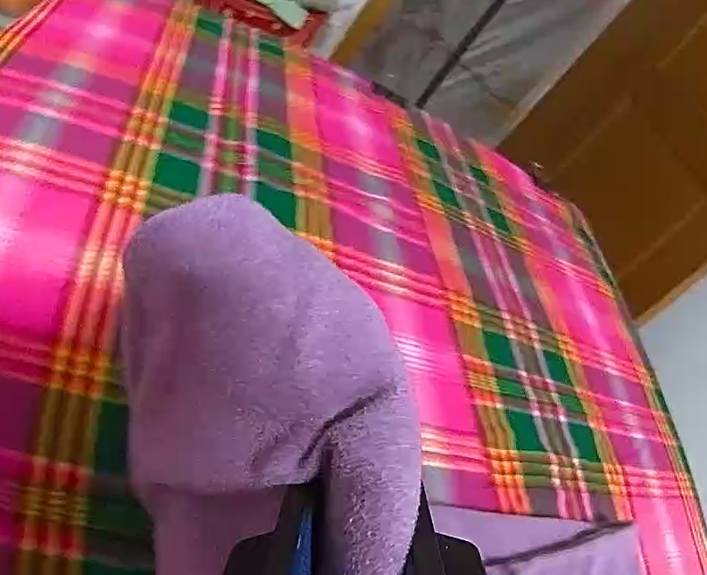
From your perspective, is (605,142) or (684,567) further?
(605,142)

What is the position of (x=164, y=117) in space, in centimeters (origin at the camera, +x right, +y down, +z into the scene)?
(-14.5, -13.4, 39.8)

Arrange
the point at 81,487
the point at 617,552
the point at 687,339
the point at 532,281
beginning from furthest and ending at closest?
the point at 687,339 → the point at 532,281 → the point at 617,552 → the point at 81,487

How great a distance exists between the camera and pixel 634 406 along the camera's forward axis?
509 mm

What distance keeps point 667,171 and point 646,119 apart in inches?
8.23

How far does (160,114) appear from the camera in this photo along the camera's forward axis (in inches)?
15.57

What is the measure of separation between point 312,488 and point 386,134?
0.52 m

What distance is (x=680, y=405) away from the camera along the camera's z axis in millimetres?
1219

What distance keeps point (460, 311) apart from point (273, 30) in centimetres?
93.7

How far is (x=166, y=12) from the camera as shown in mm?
519

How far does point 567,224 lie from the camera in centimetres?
72.0

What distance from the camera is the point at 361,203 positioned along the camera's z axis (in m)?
0.46

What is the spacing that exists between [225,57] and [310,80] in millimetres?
99

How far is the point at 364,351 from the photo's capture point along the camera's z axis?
11.8 centimetres

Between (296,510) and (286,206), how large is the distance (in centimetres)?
32.2

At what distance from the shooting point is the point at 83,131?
0.34 meters

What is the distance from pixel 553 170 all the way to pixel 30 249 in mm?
1682

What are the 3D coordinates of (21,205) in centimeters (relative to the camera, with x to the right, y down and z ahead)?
(-19.1, -5.2, 27.8)

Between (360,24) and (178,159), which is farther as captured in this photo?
(360,24)

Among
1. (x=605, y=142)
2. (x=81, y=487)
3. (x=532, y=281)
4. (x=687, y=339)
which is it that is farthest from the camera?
(x=605, y=142)

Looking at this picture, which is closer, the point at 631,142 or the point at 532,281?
the point at 532,281

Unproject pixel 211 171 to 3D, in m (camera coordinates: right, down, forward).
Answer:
(-0.102, -0.084, 0.384)

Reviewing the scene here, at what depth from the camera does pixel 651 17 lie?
144.9 centimetres
